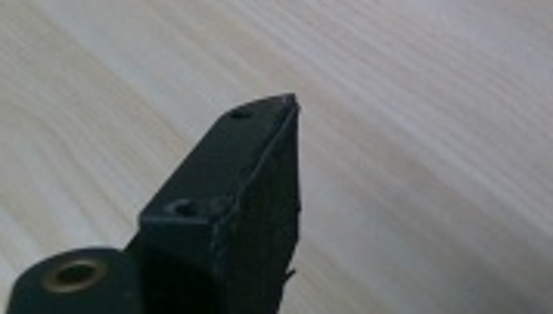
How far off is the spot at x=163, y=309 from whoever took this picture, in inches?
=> 2.9 in
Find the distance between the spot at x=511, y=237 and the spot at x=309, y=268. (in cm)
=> 4.3 cm
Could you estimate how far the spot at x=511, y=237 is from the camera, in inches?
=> 5.3 in
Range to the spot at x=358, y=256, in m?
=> 0.144 m
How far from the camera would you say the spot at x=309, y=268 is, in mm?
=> 147 mm
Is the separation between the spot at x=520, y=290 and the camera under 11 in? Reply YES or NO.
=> YES
